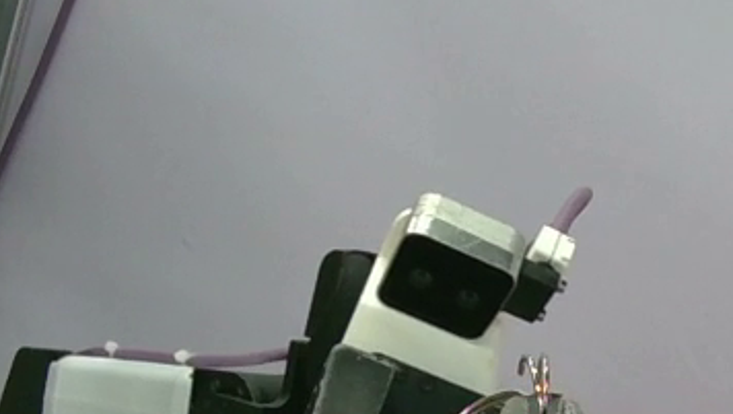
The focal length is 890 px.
Between the spot at pixel <40, 400> and the spot at pixel <233, 213>, the one that comes first in depth is the spot at pixel <40, 400>.
A straight line from the spot at pixel <388, 336> to the spot at pixel <612, 11> would be 55.9 cm long.
Of the spot at pixel <388, 336> and the spot at pixel <287, 163>, the more distant from the viewpoint is the spot at pixel <287, 163>.
Seen from the camera, the spot at pixel <291, 277> lies at a depth of 79.5 cm.
The spot at pixel <612, 11> appears at a camera distance of 78.4 cm.
From the lens, the spot at pixel <188, 347> is about 79.8 cm away.
Measured in 3D, the distance from the spot at pixel <233, 213> to the spot at pixel <188, 347> is 12.2 cm.
